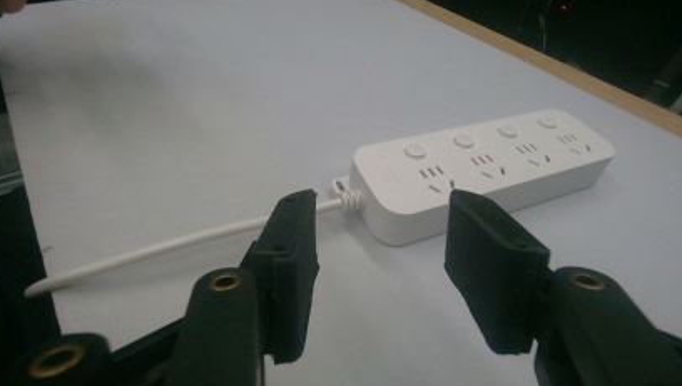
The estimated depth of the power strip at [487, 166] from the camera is 241 mm.
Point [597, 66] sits 1583 mm from the camera.
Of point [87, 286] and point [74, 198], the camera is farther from point [74, 198].
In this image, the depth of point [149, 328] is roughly 182 mm.
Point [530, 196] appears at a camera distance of 251 mm.
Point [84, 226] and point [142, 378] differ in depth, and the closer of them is point [142, 378].
